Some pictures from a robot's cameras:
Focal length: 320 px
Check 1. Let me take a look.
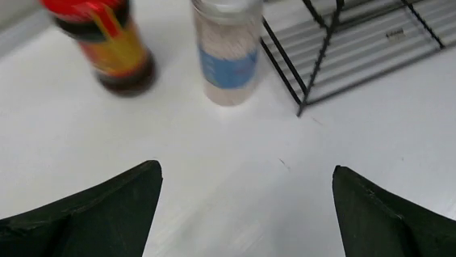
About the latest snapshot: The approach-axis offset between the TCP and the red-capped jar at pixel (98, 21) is one hundred forty-three millimetres.
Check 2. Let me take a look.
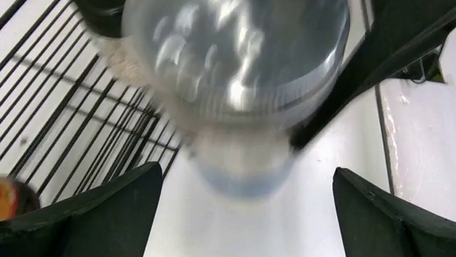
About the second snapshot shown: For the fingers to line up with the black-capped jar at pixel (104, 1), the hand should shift one hundred twenty-one millimetres left.
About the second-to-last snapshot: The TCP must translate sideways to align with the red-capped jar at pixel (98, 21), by one hundred twenty-one millimetres left.
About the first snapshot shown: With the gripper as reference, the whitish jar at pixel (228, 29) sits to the left.
